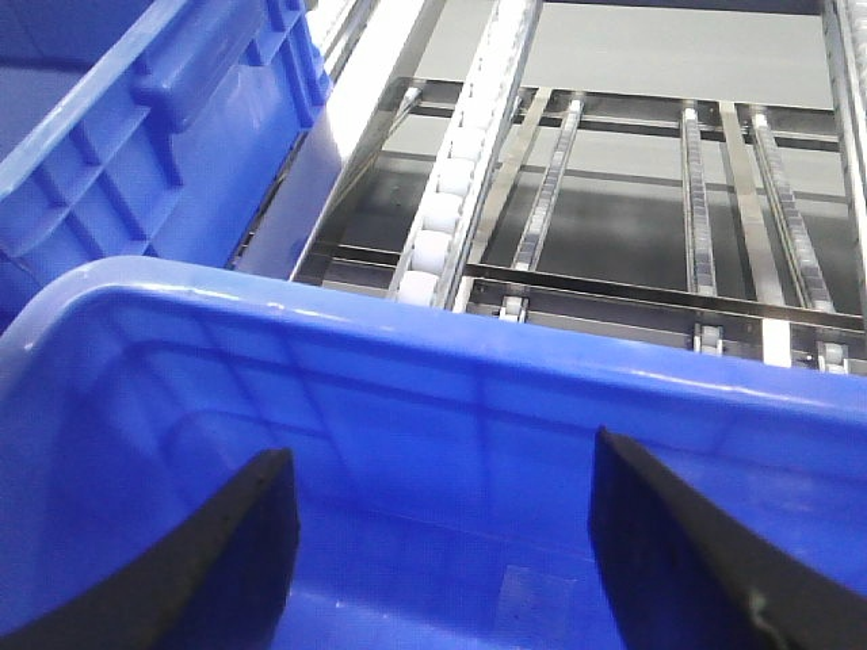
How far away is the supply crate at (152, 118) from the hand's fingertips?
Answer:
Around 282 millimetres to the supply crate at (152, 118).
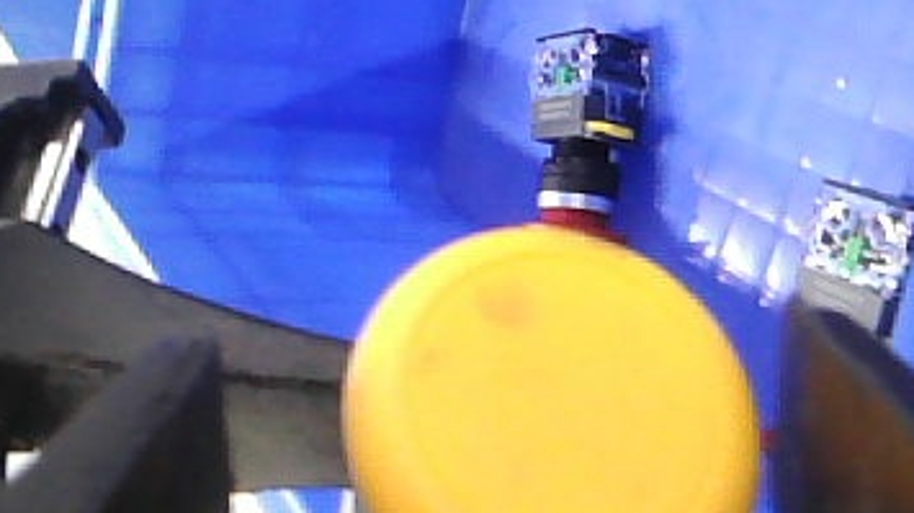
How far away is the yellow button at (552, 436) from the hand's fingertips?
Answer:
Around 12 millimetres to the yellow button at (552, 436).
